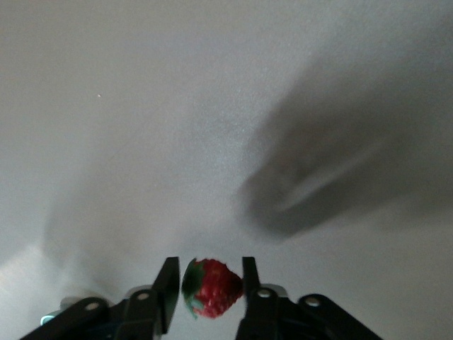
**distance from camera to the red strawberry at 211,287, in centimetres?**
14.4 centimetres

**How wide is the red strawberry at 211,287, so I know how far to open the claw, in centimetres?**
3.1 centimetres

